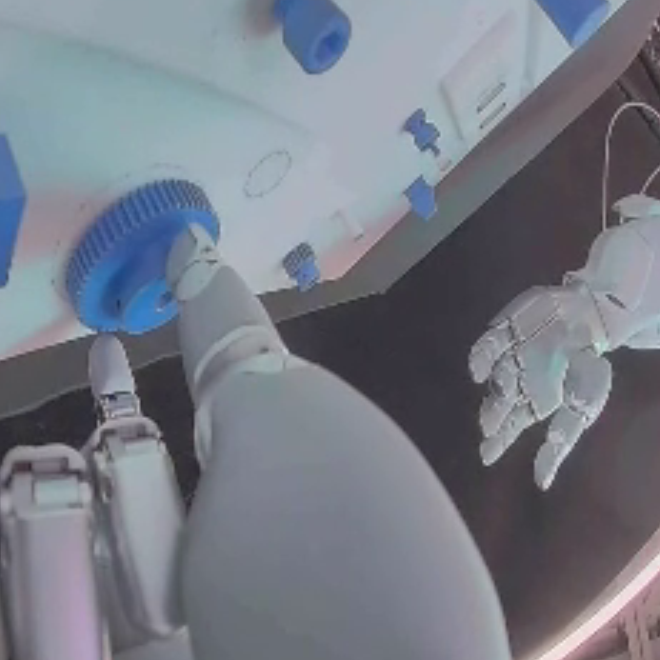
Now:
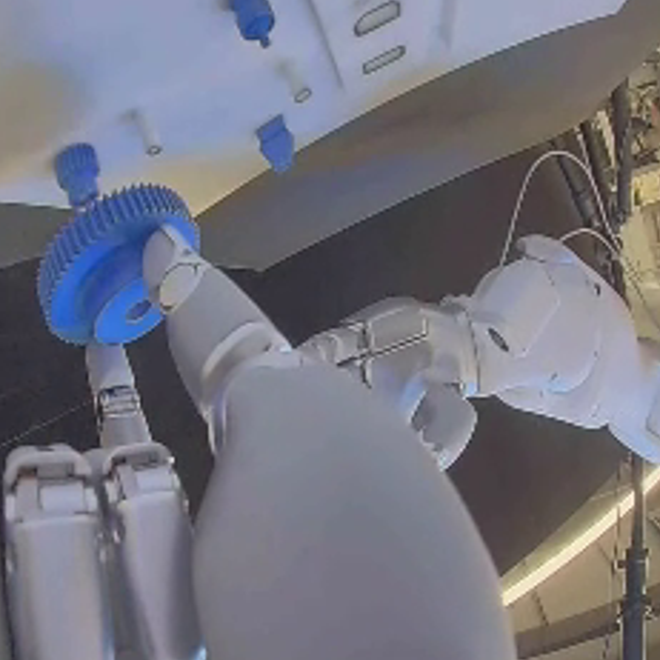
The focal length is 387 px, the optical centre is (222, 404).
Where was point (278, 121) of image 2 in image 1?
[421, 179]
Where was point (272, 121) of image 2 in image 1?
[417, 180]
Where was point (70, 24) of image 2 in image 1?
[322, 171]
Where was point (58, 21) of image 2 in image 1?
[317, 171]
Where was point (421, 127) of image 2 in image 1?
[515, 131]
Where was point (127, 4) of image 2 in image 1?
[354, 149]
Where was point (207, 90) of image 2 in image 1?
[382, 179]
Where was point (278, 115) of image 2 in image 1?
[420, 176]
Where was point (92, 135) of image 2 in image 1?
[311, 232]
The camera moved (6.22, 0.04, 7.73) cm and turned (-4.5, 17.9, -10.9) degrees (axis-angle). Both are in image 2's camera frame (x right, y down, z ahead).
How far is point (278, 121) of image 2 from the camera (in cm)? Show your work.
Match in image 1: (421, 179)
Lens distortion: too large to triangulate
Estimated depth ≈ 21.1 cm
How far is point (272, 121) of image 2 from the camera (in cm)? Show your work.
Match in image 1: (417, 180)
Lens distortion: too large to triangulate
Estimated depth ≈ 21.2 cm
